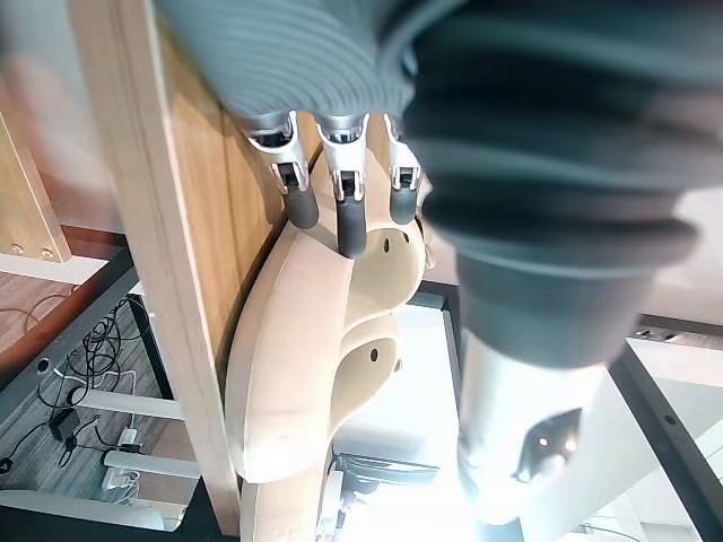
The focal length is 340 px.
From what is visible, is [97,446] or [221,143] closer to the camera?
[221,143]

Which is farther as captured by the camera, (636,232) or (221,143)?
(221,143)

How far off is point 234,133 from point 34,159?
39.1 centimetres

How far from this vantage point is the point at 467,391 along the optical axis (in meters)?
0.07

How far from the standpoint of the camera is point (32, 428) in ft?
3.16

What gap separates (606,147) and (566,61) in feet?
0.04

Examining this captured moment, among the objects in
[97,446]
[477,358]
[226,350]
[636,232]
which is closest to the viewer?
[636,232]

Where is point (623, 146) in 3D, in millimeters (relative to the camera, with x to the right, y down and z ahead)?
(35, -18, 47)

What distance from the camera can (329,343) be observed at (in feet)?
0.40

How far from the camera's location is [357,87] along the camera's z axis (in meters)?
0.07

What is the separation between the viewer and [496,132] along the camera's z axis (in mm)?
49

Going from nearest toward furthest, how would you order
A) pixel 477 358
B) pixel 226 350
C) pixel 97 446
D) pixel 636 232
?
pixel 636 232
pixel 477 358
pixel 226 350
pixel 97 446

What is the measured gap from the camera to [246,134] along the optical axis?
0.10 m

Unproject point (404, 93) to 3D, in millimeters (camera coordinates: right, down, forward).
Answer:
(6, -35, 63)

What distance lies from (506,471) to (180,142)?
9.8 centimetres

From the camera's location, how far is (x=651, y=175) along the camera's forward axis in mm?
49

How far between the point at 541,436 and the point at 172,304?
0.09m

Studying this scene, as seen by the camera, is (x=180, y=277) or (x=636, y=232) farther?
(x=180, y=277)

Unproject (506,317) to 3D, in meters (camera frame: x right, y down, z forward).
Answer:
(0.027, 0.007, 0.067)

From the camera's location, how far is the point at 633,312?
6.6 centimetres

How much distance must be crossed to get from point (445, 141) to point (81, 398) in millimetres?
1372

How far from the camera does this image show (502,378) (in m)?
0.07

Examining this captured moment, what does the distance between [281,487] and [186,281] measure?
8.7cm
